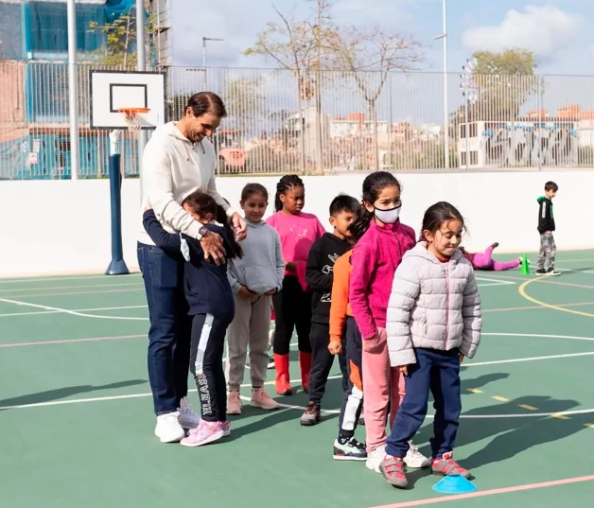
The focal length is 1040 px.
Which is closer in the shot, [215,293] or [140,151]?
[215,293]

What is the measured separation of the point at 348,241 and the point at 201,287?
105cm

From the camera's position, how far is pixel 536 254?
2227 centimetres

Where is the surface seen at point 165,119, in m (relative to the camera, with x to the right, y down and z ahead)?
(-2.58, -2.64, 20.55)

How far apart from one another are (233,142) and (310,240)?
1470 cm

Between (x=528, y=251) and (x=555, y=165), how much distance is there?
10.3 ft

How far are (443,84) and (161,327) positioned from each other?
1903 centimetres

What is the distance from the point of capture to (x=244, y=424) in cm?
682

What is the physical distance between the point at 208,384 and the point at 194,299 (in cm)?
52

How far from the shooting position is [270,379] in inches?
332

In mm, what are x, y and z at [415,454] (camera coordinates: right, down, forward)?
(654, 1104, 5754)

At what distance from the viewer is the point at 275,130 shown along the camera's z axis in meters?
22.9

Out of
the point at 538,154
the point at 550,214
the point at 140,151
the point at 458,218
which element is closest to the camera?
the point at 458,218

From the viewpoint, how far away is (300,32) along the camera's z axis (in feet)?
94.1

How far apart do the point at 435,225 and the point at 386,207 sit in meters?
0.39

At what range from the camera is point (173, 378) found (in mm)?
6426

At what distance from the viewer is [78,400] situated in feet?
25.0

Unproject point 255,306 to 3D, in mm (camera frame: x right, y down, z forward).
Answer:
(-291, 375, 7398)

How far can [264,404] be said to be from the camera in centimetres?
729

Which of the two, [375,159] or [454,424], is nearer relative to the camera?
[454,424]

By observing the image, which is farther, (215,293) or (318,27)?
(318,27)

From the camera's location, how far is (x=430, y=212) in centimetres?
541

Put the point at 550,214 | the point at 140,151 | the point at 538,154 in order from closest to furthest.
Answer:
the point at 550,214, the point at 140,151, the point at 538,154
